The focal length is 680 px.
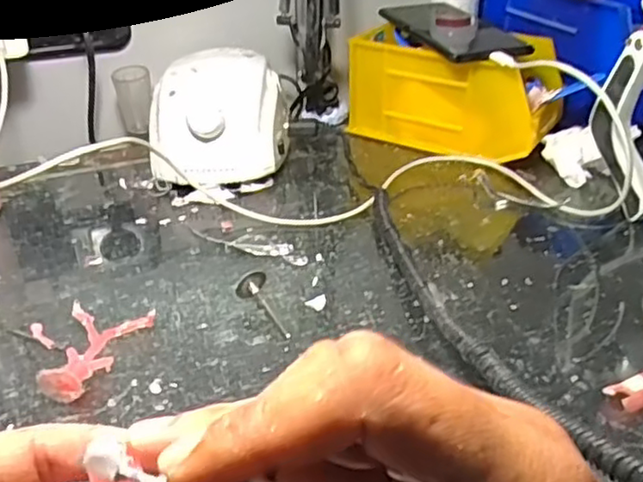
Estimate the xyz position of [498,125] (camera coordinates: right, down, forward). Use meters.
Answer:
(0.144, -0.094, 0.553)

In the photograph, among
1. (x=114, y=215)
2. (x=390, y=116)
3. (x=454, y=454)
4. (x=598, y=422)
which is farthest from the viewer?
(x=390, y=116)

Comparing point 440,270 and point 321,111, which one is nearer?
point 440,270

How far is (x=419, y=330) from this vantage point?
386 mm

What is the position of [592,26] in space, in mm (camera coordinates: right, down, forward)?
(234, -185, 586)

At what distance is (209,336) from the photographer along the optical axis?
380 millimetres

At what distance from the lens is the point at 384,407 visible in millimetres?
127

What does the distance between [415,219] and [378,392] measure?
0.37 meters

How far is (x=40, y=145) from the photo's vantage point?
0.60 metres

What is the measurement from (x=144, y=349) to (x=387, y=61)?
1.083ft

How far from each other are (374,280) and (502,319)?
0.08 m

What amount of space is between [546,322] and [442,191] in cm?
17.4

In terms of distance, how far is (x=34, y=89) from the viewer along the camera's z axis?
1.933ft

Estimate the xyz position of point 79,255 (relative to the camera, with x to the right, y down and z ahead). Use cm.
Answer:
(-16.1, 0.9, 45.2)

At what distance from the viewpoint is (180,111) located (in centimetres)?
51.8

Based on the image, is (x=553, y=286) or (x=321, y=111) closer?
(x=553, y=286)

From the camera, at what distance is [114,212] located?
50.3cm

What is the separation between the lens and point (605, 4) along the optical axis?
56.6 cm

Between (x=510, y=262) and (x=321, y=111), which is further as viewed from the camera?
(x=321, y=111)

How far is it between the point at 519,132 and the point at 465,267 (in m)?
0.16

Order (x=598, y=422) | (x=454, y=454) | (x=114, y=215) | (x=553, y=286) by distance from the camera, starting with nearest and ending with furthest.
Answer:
(x=454, y=454) → (x=598, y=422) → (x=553, y=286) → (x=114, y=215)

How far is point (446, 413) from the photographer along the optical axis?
13.0cm

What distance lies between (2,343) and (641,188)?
42.0 centimetres
